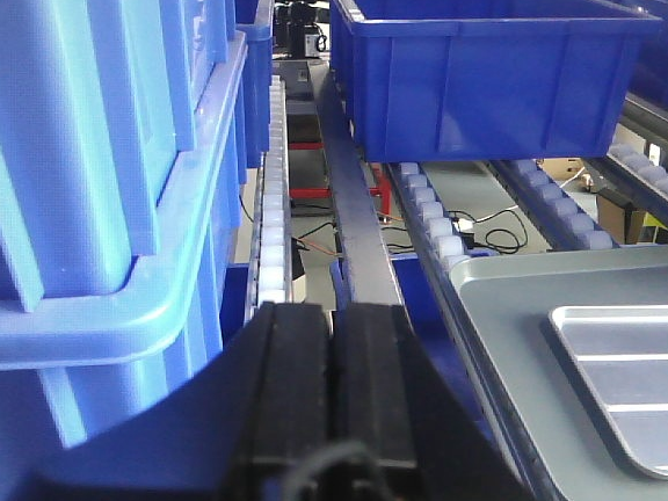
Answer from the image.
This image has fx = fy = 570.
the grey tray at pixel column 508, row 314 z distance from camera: 448 mm.
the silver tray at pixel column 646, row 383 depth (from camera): 389 mm.
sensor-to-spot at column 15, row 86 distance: 161 mm.
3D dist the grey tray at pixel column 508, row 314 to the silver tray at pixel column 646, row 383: 99 mm.
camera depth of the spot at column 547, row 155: 712 mm.
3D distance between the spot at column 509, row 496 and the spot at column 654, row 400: 367 mm.
